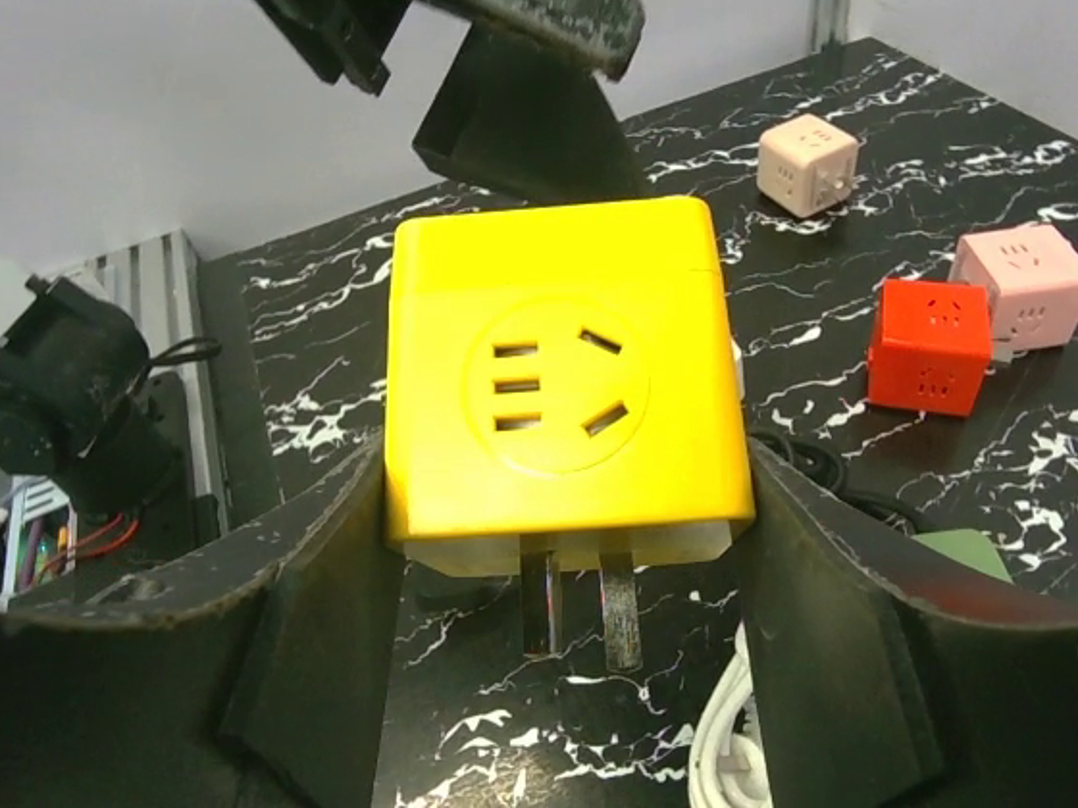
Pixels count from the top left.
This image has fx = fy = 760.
Considering only the yellow plug and the cube at (1038,283), is the yellow plug in the foreground or the background? -> The foreground
Would a gripper moving from the cube at (1038,283) to the yellow plug need to go leftward in the frame? -> Yes
If a zoomed-in crop is centered on the cube at (1038,283) and I want it on the yellow plug instead, which way do I slide the crop, right or left? -> Left
